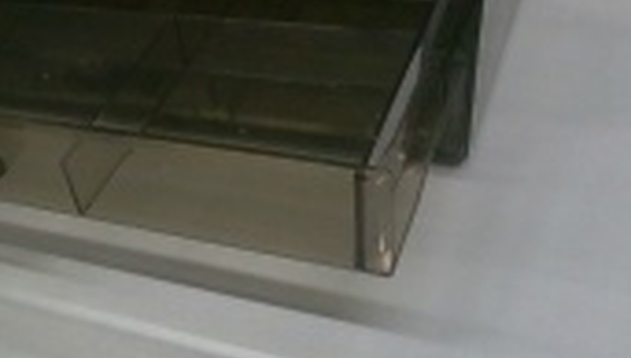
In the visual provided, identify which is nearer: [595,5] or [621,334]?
[621,334]

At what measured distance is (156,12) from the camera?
0.256m

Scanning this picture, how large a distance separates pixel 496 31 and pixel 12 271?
0.550 ft

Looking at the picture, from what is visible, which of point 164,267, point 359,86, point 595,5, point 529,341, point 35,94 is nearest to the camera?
point 529,341

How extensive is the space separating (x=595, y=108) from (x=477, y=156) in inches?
1.83

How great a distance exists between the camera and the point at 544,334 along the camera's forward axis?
0.656 feet

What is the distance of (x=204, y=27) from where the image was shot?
25.4 cm

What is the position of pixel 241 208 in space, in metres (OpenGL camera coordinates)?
(-0.017, -0.007, -0.182)

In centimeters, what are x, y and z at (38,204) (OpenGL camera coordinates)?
(-7.2, -0.6, -20.2)

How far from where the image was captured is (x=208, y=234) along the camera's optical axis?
19.1 cm

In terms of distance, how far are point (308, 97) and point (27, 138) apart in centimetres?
9.7

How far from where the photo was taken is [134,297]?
21.3cm

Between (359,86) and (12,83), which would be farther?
(12,83)

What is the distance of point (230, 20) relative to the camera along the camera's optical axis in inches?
9.85

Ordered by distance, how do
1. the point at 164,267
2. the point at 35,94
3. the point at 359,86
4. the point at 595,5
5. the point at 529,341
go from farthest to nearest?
the point at 595,5
the point at 35,94
the point at 359,86
the point at 164,267
the point at 529,341

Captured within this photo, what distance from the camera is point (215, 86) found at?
264 mm

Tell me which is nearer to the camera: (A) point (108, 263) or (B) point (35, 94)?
(A) point (108, 263)

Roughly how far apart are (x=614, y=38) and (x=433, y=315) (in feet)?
0.514

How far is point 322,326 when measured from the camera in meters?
0.203

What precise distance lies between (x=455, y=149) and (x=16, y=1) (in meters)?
0.152

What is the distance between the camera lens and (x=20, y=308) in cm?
21.0

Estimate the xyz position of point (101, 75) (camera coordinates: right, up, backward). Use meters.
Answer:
(-0.074, 0.036, -0.274)

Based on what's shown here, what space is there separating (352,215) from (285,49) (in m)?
0.092
